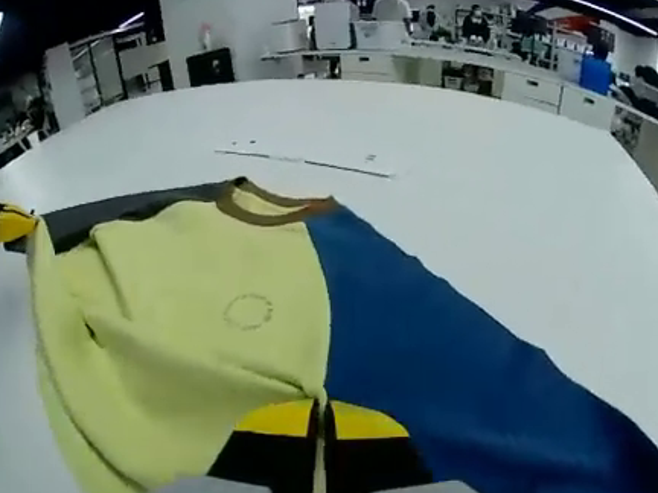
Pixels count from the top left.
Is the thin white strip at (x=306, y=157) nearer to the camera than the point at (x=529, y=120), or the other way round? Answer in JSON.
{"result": "thin white strip at (x=306, y=157)"}
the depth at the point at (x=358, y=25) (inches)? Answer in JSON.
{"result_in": 73.7}
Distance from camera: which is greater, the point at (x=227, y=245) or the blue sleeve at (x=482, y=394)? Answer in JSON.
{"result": "point at (x=227, y=245)"}
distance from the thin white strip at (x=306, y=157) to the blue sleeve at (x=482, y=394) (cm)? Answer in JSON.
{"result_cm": 34.7}
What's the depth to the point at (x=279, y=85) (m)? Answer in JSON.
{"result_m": 0.869}
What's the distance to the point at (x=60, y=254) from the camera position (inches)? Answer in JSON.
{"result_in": 11.2}
